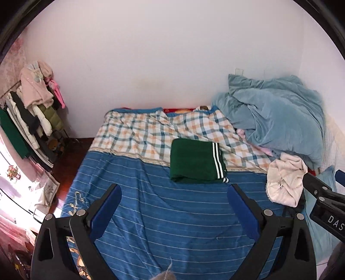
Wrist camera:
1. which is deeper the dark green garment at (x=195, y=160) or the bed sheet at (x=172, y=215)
The dark green garment
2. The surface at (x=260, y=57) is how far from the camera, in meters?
0.748 meters
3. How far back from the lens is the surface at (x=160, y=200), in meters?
0.635 meters
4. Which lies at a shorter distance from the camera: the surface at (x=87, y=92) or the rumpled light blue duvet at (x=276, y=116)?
The rumpled light blue duvet at (x=276, y=116)
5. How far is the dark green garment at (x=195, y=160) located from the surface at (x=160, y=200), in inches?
11.2 inches
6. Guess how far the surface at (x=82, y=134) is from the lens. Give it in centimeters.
151.9 centimeters
